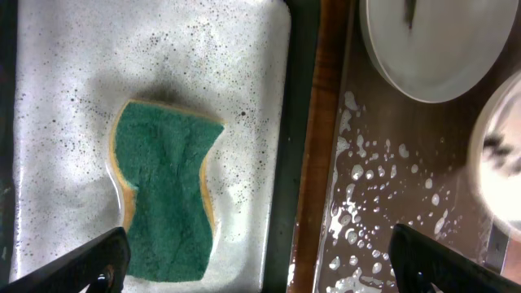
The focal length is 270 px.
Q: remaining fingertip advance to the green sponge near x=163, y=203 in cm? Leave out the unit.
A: 6.6
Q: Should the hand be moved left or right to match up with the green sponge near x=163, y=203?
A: left
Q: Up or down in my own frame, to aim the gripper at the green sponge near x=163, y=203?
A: down
